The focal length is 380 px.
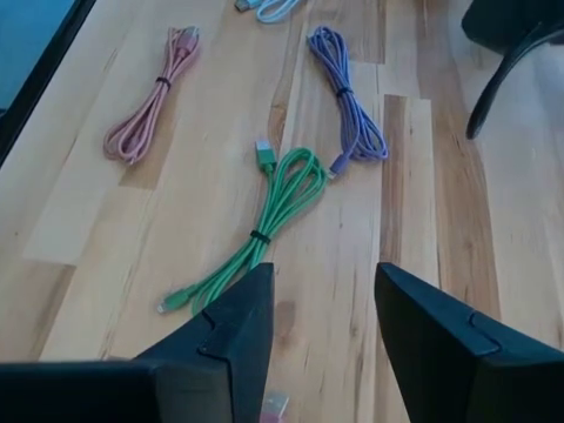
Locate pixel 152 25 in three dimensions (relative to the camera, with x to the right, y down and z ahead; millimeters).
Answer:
(-136, -196, 402)

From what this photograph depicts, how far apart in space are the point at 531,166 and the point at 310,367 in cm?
25.3

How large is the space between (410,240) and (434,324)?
0.764 ft

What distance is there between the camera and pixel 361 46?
0.387 meters

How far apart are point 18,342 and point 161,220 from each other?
0.124 meters

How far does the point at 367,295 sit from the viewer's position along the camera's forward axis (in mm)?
273

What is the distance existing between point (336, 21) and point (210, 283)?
307 mm

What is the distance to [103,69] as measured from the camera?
1.225ft

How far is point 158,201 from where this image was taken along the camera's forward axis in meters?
0.308

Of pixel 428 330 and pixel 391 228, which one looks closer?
pixel 428 330

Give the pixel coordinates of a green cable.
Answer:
(263, 223)

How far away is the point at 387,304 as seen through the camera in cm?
9.4

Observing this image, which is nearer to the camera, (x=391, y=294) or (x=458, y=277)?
(x=391, y=294)

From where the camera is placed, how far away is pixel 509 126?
1.117ft

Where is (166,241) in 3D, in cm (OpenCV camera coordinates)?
(-8.8, 2.3, 29.2)

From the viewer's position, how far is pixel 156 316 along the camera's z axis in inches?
10.54

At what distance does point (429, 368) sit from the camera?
0.072 m
